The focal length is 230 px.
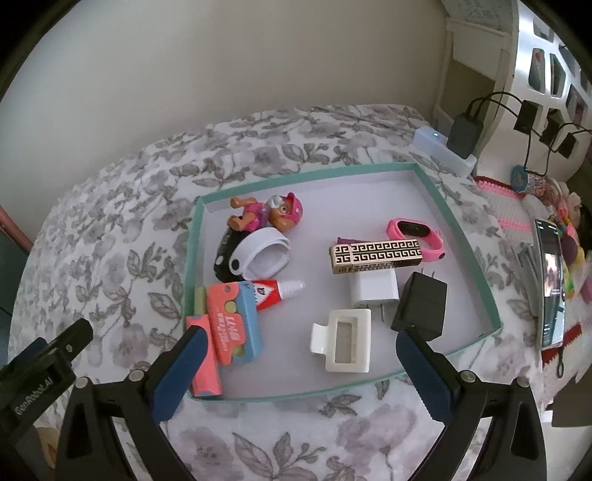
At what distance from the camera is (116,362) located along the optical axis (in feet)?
0.634

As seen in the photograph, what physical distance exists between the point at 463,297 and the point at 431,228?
8.4 centimetres

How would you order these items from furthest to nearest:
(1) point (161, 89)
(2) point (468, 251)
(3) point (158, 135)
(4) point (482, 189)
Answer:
(3) point (158, 135) > (1) point (161, 89) > (4) point (482, 189) > (2) point (468, 251)

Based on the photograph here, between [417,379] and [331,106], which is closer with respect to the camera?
[417,379]

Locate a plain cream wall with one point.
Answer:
(229, 67)

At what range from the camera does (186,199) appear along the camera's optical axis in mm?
309

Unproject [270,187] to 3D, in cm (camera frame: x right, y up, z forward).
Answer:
(-3.7, 9.1, 27.1)

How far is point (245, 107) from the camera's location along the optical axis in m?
0.440

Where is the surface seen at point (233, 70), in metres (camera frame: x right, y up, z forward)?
(-0.149, 0.426, 0.360)

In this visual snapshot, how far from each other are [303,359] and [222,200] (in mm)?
211

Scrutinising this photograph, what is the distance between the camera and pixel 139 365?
0.192 meters

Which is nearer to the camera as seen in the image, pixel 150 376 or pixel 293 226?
pixel 150 376

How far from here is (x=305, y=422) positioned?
16.0 centimetres

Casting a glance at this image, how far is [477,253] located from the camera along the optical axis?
8.60 inches

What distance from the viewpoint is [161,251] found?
0.875ft

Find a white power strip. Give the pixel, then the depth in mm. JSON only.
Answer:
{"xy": [440, 146], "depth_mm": 287}

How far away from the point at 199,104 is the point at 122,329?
507 mm

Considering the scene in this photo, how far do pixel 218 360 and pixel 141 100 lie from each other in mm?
628

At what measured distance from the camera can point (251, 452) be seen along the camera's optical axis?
147 mm
